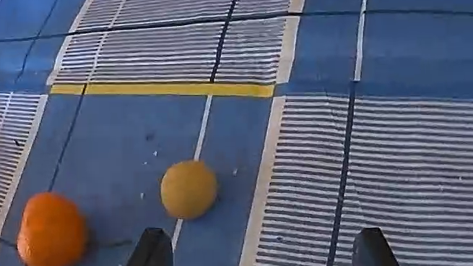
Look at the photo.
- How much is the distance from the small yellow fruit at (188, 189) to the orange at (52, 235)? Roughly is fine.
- approx. 0.07 m
